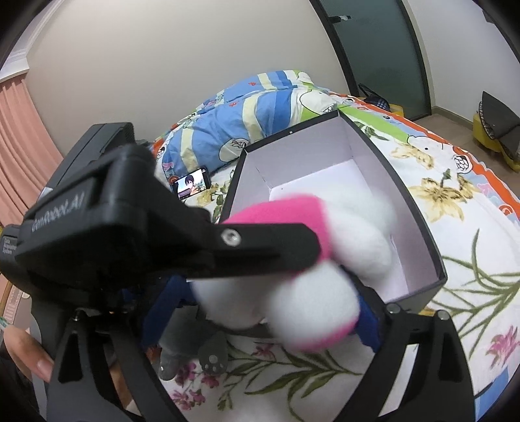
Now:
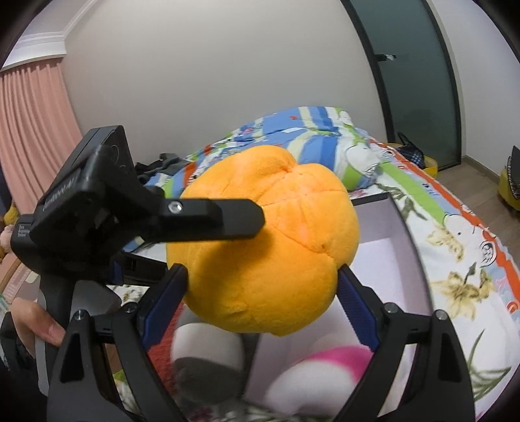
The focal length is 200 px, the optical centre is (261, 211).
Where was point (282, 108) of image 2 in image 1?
[241, 78]
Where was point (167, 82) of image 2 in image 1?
[129, 73]
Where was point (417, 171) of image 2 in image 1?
[377, 110]
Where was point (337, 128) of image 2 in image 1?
[296, 86]
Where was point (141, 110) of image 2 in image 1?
[107, 105]
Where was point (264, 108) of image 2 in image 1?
[224, 81]
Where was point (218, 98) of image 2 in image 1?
[179, 79]
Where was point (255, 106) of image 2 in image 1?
[216, 80]
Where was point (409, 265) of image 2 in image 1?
[369, 165]
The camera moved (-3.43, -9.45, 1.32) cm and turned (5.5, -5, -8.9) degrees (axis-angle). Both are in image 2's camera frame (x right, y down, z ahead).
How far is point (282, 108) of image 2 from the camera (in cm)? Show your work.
In image 1: (241, 78)
Lens distortion: too large to triangulate
Depth ≈ 106.1 cm
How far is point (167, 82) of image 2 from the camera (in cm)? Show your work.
In image 1: (129, 73)
Lens distortion: too large to triangulate
Depth ≈ 96.9 cm
